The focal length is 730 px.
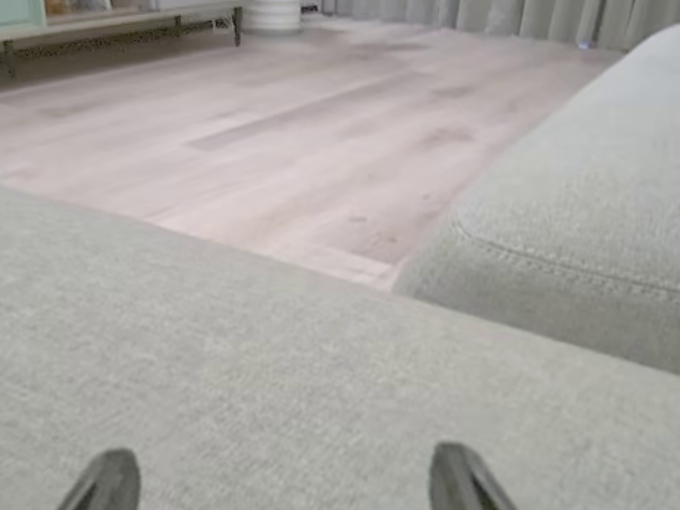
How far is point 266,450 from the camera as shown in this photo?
0.509 feet

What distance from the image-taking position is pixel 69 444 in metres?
0.151

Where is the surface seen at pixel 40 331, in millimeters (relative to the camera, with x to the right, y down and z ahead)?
(-86, 21, 202)

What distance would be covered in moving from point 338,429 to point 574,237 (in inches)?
11.12

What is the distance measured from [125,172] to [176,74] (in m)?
0.994

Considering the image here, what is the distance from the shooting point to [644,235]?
0.407m

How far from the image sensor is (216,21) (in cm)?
329.4

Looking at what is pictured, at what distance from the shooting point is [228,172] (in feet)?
5.244

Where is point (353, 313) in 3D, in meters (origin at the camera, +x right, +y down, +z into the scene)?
(0.004, 0.019, 0.236)

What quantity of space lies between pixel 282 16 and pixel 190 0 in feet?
2.094

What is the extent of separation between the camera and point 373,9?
381.2 cm

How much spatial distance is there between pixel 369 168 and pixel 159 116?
64.2 centimetres

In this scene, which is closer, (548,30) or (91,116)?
(91,116)

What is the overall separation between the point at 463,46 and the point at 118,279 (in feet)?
10.393

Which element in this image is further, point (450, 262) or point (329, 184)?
point (329, 184)

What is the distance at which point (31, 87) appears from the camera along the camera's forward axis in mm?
2225

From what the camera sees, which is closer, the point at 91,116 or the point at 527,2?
the point at 91,116

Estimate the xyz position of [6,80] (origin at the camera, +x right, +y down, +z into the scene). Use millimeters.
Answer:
(-1034, -538, 2313)

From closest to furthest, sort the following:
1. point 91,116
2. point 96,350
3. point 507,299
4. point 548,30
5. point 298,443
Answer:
1. point 298,443
2. point 96,350
3. point 507,299
4. point 91,116
5. point 548,30

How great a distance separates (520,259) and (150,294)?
0.787 feet

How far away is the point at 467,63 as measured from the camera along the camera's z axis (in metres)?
2.871

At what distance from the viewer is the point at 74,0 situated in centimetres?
250.2

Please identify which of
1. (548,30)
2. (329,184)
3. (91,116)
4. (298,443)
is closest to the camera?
(298,443)
